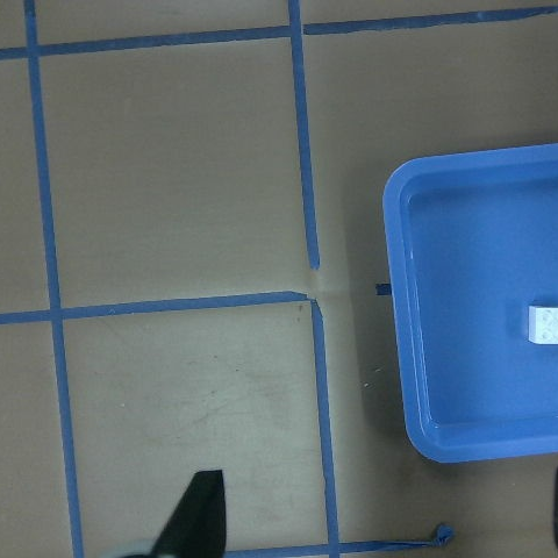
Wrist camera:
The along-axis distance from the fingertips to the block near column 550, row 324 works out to 317 mm.
